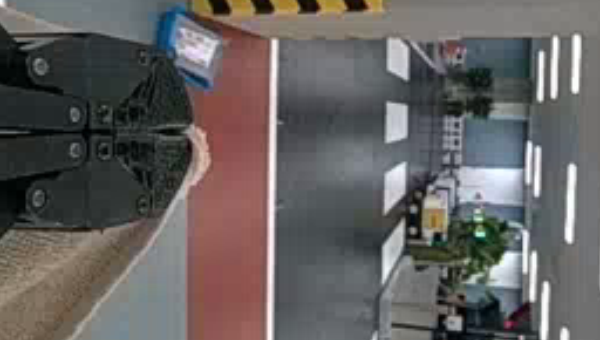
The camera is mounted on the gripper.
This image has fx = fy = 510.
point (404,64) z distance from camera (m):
7.657
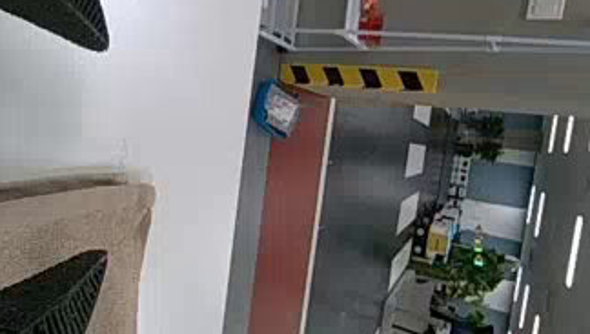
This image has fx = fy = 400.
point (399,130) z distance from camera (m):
5.519
